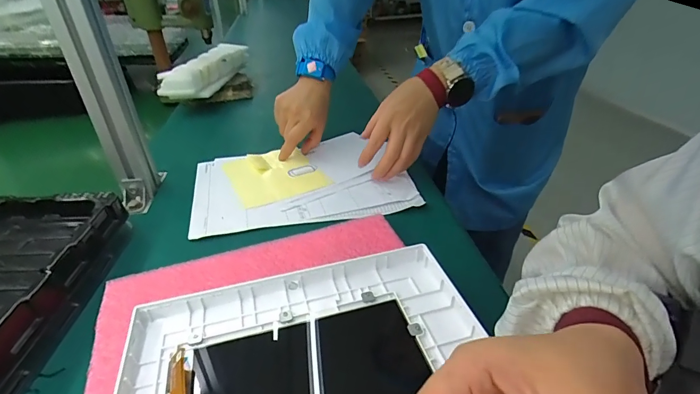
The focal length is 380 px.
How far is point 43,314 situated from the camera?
0.324m

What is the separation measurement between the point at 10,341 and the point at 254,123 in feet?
1.794

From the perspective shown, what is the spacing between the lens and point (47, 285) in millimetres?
334

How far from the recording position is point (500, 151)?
75.3cm

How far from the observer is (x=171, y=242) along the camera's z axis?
44.9cm

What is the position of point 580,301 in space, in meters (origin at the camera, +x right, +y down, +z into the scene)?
(0.135, 0.061, 0.224)

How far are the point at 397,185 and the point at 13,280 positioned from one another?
1.424 feet

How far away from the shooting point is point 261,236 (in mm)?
464

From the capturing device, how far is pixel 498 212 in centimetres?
79.3

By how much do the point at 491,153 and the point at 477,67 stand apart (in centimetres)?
28.5

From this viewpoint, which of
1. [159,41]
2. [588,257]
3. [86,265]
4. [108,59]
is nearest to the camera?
[588,257]

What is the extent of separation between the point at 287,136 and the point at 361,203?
0.181 m

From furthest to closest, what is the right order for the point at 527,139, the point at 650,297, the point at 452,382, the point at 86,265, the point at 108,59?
the point at 527,139 > the point at 108,59 > the point at 86,265 > the point at 650,297 > the point at 452,382

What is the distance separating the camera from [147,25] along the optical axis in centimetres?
80.0

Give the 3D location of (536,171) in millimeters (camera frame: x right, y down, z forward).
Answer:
(378, -52, 774)

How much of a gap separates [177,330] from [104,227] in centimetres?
18.8

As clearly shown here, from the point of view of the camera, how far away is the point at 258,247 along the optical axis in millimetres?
401

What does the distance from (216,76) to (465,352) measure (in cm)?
82.3

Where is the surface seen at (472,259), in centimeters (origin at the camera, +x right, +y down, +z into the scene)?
(12.8, 6.5, 40.1)

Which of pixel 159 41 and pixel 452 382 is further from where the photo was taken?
pixel 159 41

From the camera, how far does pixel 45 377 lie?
1.003 feet

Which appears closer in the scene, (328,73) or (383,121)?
(383,121)

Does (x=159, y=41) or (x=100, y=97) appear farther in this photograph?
(x=159, y=41)
